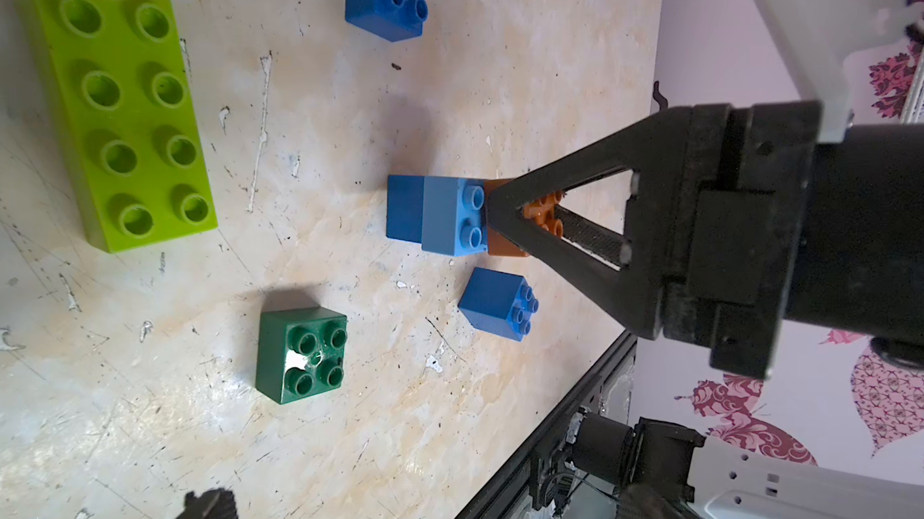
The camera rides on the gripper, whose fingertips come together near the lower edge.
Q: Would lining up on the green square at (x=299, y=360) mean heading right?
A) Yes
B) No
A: B
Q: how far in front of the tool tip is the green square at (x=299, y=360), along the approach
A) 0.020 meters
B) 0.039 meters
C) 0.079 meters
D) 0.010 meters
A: C
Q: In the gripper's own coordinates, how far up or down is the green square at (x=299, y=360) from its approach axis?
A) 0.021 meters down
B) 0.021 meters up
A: A
